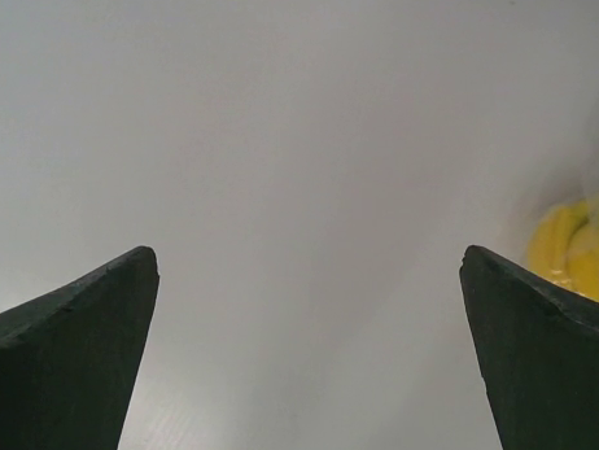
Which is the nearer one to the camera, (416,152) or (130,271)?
(130,271)

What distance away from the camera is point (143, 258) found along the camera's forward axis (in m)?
0.138

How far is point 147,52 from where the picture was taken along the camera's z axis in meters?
0.408

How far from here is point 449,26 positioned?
0.387 m

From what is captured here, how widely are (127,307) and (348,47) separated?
0.322 m

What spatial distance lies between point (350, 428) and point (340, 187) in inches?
7.39

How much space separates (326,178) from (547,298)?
30.3 centimetres

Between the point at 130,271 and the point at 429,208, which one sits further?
the point at 429,208

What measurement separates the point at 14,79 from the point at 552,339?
0.453 meters

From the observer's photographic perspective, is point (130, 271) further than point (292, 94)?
No

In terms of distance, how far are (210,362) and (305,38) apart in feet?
0.880

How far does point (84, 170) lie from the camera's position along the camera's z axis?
16.29 inches

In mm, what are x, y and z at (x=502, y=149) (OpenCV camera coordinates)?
(158, -58, 386)

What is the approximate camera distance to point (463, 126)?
1.273 ft

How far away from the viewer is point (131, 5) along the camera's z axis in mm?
408

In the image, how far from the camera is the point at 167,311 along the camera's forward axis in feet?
1.346

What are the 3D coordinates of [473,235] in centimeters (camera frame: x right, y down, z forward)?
(13.5, 0.8, 38.9)

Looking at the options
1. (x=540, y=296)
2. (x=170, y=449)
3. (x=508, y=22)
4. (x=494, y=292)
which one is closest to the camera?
(x=540, y=296)

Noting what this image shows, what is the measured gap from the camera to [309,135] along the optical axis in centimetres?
39.8

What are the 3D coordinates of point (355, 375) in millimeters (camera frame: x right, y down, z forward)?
(44, 117, 399)

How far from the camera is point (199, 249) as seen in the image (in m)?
0.407

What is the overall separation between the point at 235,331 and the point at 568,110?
0.312 m

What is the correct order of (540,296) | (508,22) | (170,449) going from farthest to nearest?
(170,449) > (508,22) > (540,296)
